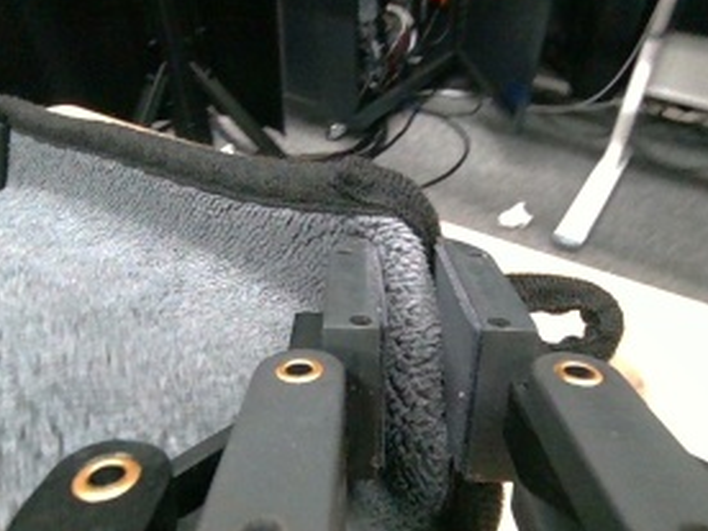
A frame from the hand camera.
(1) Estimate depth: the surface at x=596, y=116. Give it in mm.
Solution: Looks like 1751 mm.
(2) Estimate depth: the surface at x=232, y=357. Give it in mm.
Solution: Looks like 113 mm.
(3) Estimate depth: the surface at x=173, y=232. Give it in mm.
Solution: Looks like 143 mm.
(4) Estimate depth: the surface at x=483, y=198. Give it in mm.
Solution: Looks like 1460 mm.
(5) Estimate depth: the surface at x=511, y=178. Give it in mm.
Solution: Looks like 1529 mm.
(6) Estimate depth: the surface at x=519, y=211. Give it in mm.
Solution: Looks like 1399 mm.
